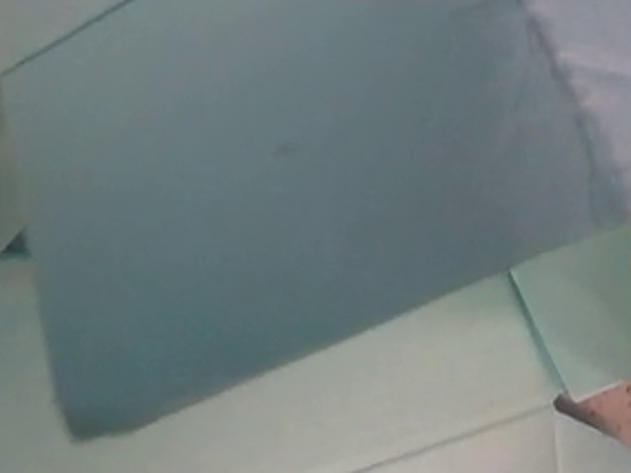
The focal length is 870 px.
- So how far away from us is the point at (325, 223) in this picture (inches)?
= 2.6
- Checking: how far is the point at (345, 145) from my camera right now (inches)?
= 2.6
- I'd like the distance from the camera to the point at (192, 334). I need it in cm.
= 6.8
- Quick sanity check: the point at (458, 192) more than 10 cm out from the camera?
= No
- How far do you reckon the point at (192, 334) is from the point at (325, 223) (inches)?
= 0.5
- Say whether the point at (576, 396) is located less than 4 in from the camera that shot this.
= No
